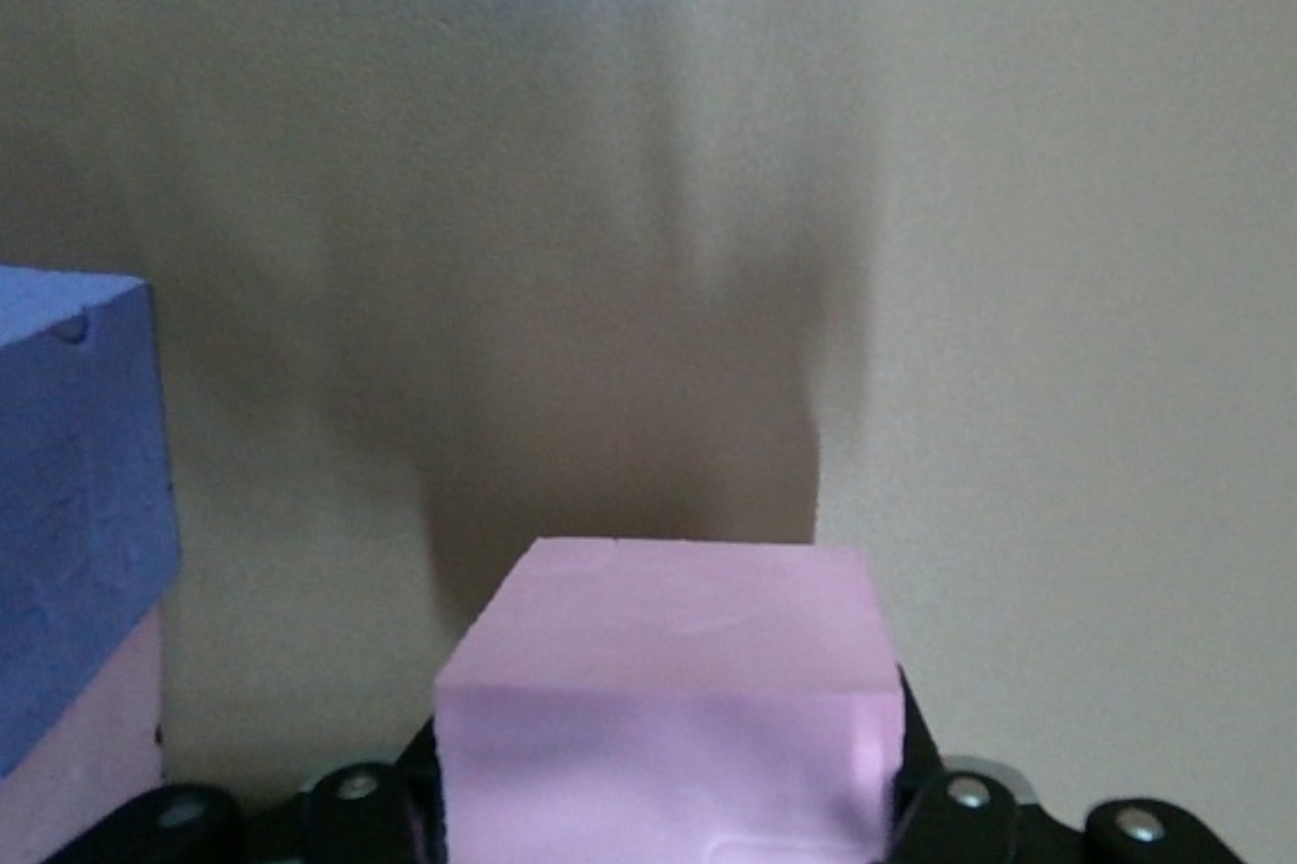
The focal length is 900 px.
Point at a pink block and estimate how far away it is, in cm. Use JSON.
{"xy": [669, 717], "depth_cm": 11.6}
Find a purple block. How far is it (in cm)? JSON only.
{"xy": [88, 542], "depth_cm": 14.0}
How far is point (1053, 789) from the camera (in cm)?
23.1
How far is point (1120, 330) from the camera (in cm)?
19.3
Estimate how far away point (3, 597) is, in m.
0.12
